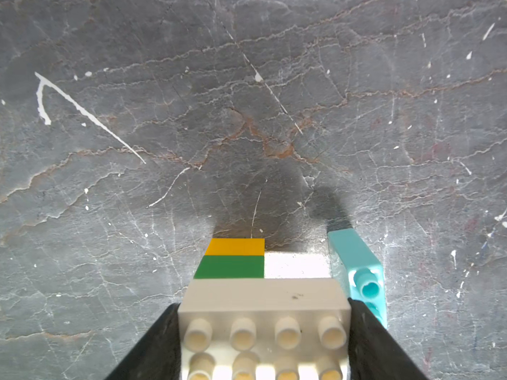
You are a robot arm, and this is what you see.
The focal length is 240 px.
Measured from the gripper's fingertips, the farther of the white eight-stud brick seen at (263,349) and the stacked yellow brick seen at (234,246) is the stacked yellow brick.
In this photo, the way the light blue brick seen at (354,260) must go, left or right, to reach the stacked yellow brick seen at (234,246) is left.
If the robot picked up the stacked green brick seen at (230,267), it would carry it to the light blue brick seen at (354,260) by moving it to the right in the frame.
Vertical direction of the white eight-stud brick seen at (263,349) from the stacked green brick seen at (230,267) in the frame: down
